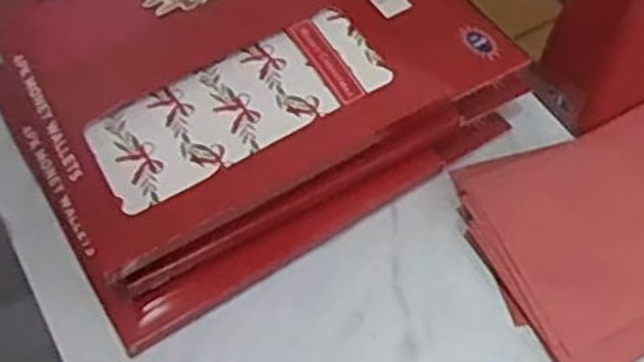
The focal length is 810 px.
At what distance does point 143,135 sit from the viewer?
394 millimetres

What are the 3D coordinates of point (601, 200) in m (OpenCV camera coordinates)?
(0.144, 0.010, 0.421)

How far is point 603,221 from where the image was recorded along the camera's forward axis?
1.366 ft

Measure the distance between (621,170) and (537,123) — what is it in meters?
0.055

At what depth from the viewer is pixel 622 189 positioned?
0.426 meters

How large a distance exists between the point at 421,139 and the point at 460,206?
46 mm

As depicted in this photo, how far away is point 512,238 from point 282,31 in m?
0.158

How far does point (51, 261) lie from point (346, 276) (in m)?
0.149

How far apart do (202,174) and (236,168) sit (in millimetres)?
16

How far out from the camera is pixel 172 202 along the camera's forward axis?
0.378m

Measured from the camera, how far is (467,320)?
40.0 centimetres

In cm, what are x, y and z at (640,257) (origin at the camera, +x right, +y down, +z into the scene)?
(15.9, 3.8, 40.8)

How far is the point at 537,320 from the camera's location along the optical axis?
397mm

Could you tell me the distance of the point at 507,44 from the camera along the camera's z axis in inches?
17.30

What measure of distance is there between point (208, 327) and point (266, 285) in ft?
0.113

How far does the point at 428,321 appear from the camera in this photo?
15.76 inches

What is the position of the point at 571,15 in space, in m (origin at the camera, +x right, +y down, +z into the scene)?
(0.125, -0.083, 0.403)

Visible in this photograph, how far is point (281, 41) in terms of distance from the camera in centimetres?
41.9
